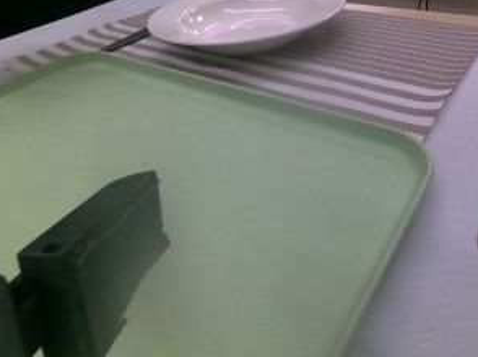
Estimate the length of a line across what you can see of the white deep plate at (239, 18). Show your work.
Actual span ≈ 19.6 cm
Edge pixels: (151, 33), (343, 1)
Span in the image = √((343 - 151)² + (33 - 1)²) = 195 px
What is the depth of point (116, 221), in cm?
6.8
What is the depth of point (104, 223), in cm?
6.6
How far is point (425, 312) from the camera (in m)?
0.147
